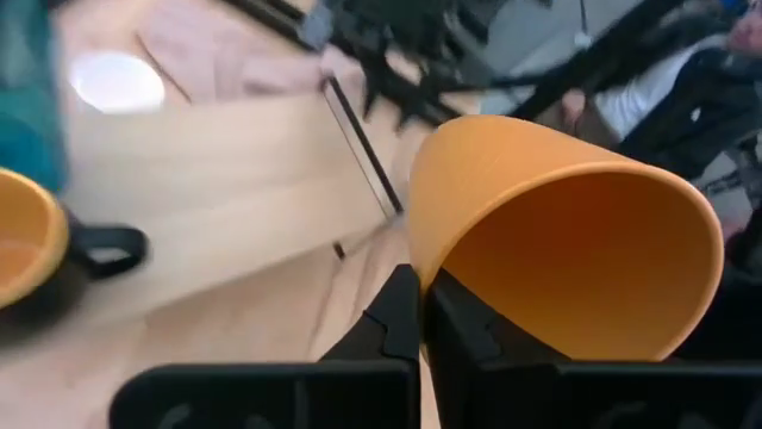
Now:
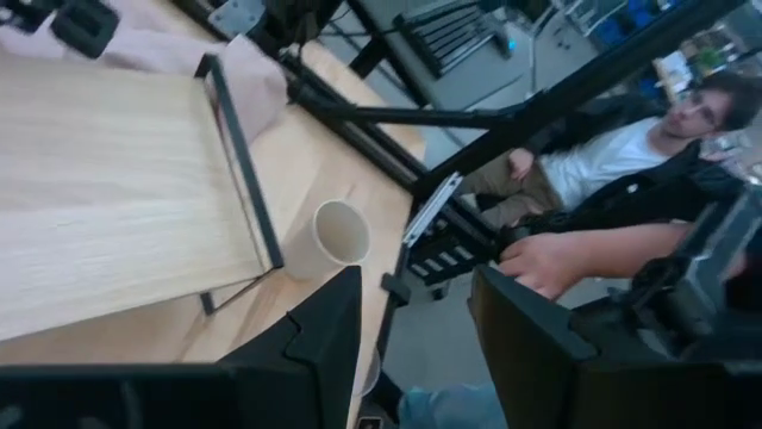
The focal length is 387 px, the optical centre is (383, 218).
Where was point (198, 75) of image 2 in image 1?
[319, 90]
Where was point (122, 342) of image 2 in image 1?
[294, 279]
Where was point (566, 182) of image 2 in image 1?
[623, 118]
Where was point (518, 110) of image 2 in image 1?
[563, 64]
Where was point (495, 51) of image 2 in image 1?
[536, 2]
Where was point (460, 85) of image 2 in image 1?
[506, 45]
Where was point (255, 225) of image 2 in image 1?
[377, 188]
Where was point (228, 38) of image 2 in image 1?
[315, 48]
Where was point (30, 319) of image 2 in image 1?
[276, 254]
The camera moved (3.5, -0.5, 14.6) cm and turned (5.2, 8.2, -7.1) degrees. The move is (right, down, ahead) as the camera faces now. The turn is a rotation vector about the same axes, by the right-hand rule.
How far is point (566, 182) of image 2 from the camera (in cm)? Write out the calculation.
Same point in image 1: (623, 118)
Lens distortion: small
Corrected for the turn = (623, 118) rotated by (-5.2, -8.2, 7.1) degrees = (557, 185)
Parallax in x = 557 − 566 = -9 px, too small to triangulate
Estimated depth ≈ 157.5 cm
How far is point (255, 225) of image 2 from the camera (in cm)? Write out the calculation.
Same point in image 1: (377, 188)
Lens distortion: small
Corrected for the turn = (377, 188) rotated by (-5.2, -8.2, 7.1) degrees = (323, 219)
Parallax in x = 323 − 255 = 68 px
Pixels from centre = 323 − 383 = -60 px
Depth = (focal length × move right − pixels from centre × move ahead) ÷ parallax = (387 × 3.5 − (-60) × 14.6) ÷ 68 = (1354.5 − (-876)) ÷ 68 = 2230.5 ÷ 68 = 32.8 cm
